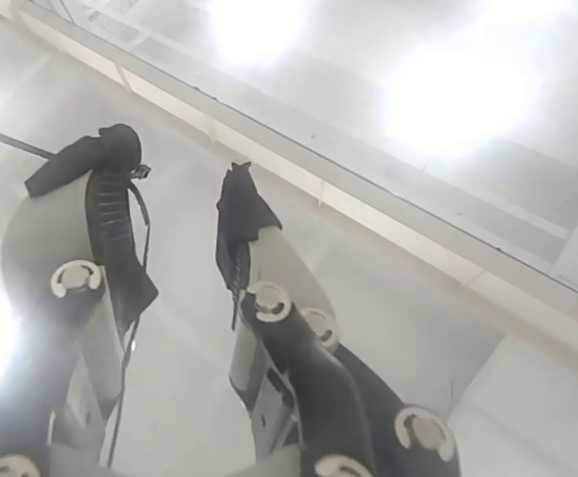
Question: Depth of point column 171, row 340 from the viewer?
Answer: ~4.23m

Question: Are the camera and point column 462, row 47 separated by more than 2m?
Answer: yes

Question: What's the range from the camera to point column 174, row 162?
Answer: ~4.79m

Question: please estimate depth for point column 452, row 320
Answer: ~4.68m

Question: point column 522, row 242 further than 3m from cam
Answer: yes

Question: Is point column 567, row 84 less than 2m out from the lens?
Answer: no

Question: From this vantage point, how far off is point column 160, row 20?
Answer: ~4.71m

